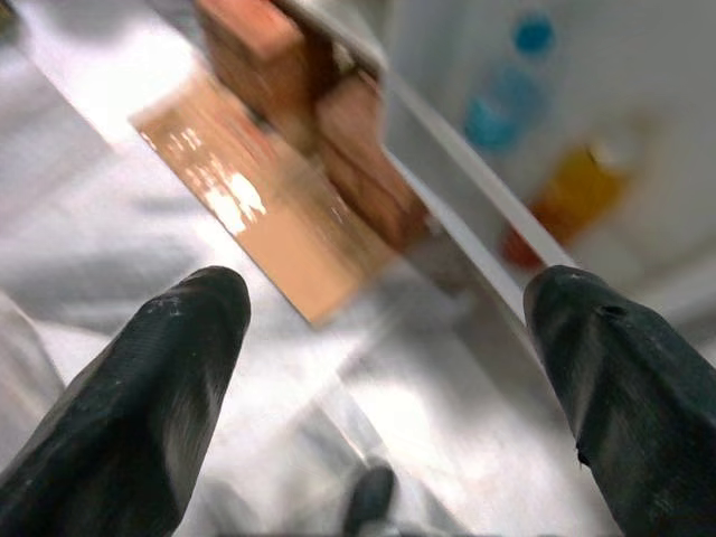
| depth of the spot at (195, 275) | 0.092m. |
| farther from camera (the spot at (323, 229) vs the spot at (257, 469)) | The spot at (323, 229). |
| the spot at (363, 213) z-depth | 0.819m. |
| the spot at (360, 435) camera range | 0.689m. |
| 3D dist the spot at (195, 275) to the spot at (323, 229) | 0.729m. |
